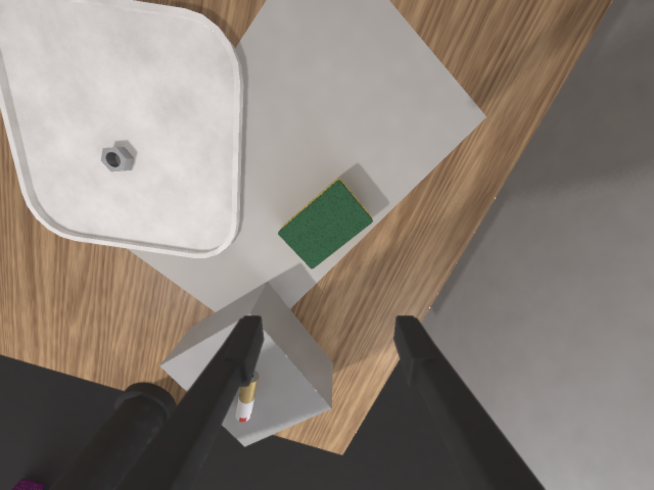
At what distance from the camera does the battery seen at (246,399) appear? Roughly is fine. 305 mm.
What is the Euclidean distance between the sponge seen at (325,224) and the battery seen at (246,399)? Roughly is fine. 222 mm.
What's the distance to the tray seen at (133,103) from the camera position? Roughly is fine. 287 mm.
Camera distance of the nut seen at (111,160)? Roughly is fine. 303 mm.
